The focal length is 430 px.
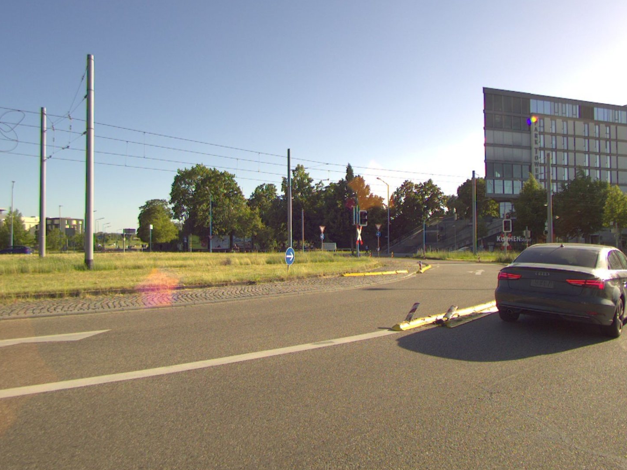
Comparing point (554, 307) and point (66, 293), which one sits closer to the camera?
point (554, 307)

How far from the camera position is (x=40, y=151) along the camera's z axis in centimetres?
2354

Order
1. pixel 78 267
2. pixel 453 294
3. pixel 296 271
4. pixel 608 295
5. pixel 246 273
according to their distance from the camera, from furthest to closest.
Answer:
pixel 78 267, pixel 296 271, pixel 246 273, pixel 453 294, pixel 608 295

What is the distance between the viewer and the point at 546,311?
6467mm

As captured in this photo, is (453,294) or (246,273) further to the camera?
(246,273)

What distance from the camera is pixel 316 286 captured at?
11895mm

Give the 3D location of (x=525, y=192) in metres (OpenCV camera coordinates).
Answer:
(31.42, -6.08, 65.64)

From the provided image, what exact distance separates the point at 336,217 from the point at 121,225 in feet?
103

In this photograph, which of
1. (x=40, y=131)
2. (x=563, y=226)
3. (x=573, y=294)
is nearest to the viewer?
(x=573, y=294)

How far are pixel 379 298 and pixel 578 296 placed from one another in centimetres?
449

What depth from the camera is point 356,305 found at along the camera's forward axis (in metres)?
9.06

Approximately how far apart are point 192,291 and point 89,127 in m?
11.2

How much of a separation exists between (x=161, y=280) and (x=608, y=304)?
946 centimetres

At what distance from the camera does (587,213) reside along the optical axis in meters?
67.2

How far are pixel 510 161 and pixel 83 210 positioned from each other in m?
80.6

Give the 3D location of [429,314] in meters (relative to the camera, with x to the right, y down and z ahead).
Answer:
(2.08, 1.38, 7.93)

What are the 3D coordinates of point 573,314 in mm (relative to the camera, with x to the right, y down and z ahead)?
(3652, 1068, 6304)

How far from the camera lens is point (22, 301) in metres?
8.15

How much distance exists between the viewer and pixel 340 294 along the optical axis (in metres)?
10.7

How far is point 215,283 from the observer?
38.9ft

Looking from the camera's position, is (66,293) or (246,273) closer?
(66,293)

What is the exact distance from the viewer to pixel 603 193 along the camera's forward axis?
2625 inches

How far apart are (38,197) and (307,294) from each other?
2041 centimetres
